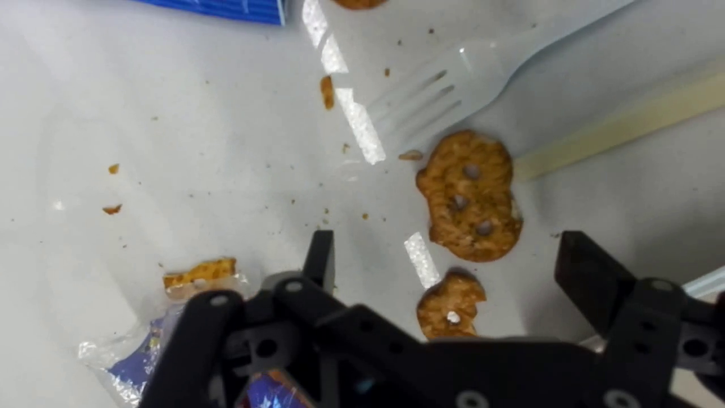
Prompt: Estimate the distance between the camera and the pretzels at (453,226).
Response: around 0.185 metres

Prompt: So is the point at (119,93) further from the camera than 0.07 metres, would you say?
Response: yep

Prompt: Tell me how much more distant the point at (608,167) is than the point at (580,296).
Response: around 0.035 metres

Prompt: Need depth of the point at (598,75) from the camera.
Response: around 0.168 metres

